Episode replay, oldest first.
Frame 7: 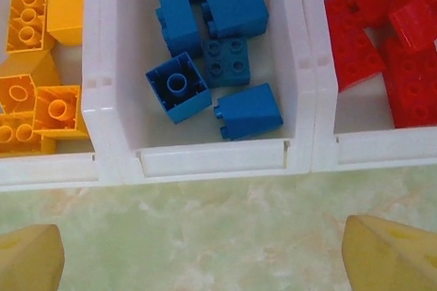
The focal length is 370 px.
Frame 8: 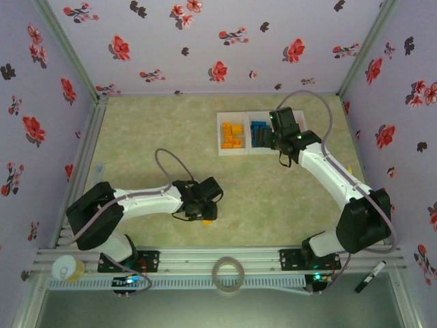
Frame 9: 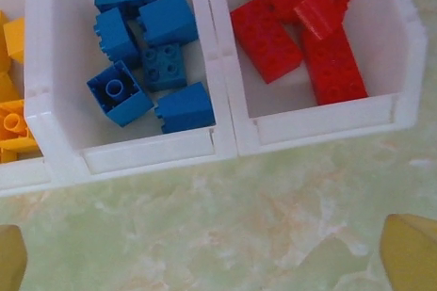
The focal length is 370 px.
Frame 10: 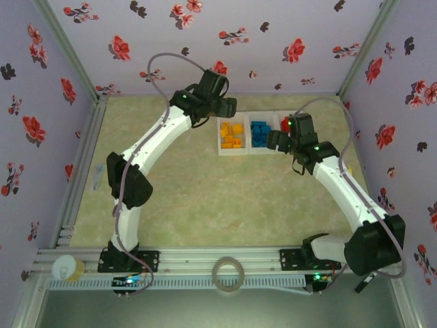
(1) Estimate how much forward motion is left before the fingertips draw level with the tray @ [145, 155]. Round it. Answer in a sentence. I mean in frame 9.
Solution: The remaining forward travel before the fingers are even with the tray @ [145, 155] is 0.15 m.
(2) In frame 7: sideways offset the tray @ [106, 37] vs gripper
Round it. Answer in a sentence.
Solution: To be in line with the tray @ [106, 37], the fingertips should slide 0.05 m left.
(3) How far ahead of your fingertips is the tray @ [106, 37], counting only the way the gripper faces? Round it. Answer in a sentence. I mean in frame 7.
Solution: The tray @ [106, 37] lies ahead of the gripper tips, along the gripper axis, by 0.14 m.
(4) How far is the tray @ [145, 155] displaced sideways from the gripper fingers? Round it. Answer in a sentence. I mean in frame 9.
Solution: In the left-right direction, the tray @ [145, 155] is displaced from the claw by 0.04 m left.
